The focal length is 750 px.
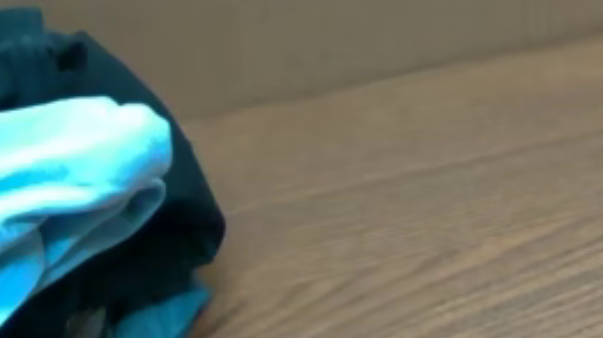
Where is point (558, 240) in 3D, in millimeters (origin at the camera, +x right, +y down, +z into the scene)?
(139, 39, 390)

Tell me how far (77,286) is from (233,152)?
24.9 cm

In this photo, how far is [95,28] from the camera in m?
0.588

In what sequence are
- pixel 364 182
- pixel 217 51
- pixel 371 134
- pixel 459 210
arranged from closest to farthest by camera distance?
1. pixel 459 210
2. pixel 364 182
3. pixel 371 134
4. pixel 217 51

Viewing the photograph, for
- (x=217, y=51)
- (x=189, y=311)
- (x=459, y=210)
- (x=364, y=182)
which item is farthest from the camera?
(x=217, y=51)

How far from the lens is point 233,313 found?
39.9 centimetres

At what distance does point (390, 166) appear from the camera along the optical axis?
49.9 centimetres

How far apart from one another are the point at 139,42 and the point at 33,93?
289 mm

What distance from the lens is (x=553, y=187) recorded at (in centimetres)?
43.5

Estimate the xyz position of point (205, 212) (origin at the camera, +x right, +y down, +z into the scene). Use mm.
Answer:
(-42, 20, 358)

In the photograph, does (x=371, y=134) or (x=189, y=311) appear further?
(x=371, y=134)

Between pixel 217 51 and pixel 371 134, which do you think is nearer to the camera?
pixel 371 134

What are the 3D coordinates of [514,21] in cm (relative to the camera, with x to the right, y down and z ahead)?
(18.1, -12.5, 61.3)

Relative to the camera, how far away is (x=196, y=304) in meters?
0.397

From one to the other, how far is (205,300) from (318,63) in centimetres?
26.4

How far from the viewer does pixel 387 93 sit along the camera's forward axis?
60.0cm

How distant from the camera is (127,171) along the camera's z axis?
0.290 meters

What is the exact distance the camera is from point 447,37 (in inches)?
24.22

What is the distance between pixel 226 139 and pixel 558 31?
295 millimetres

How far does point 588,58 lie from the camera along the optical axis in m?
0.583

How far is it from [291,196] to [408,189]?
7.6cm

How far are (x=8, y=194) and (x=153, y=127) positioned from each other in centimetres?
5.4

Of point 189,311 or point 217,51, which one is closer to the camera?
point 189,311
